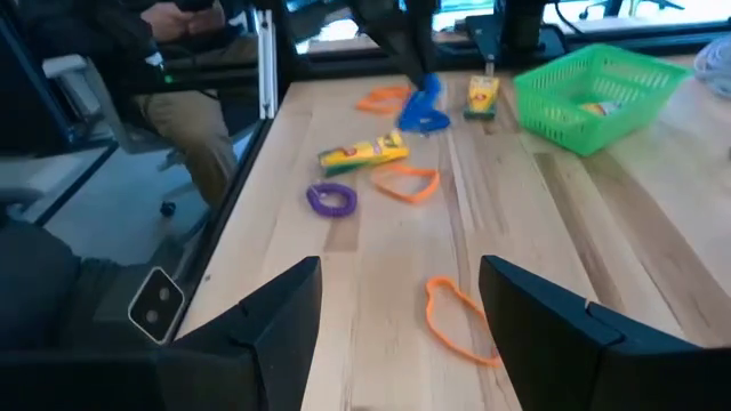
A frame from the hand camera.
| the yellow crayon pack at (369, 153) depth along approach from fingertips | 30.2 cm |
| required lateral move for the yellow crayon pack at (369, 153) | left |
